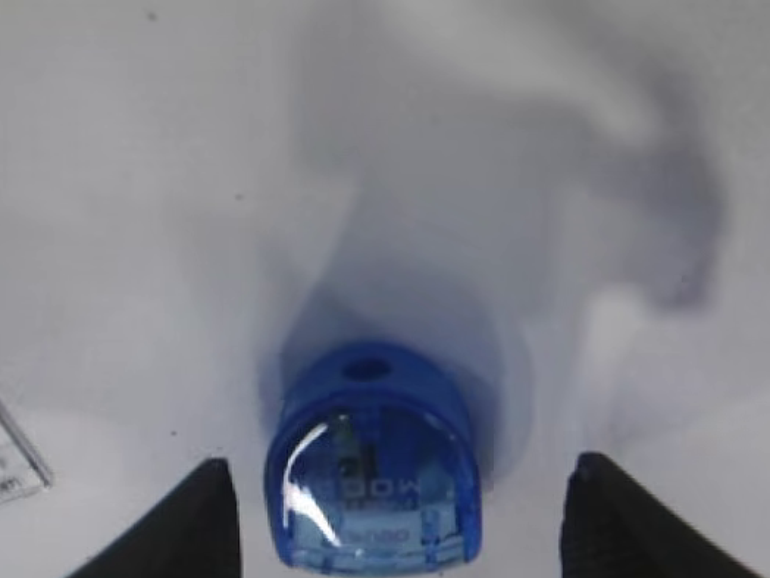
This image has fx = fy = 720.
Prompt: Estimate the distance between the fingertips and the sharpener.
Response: 5 mm

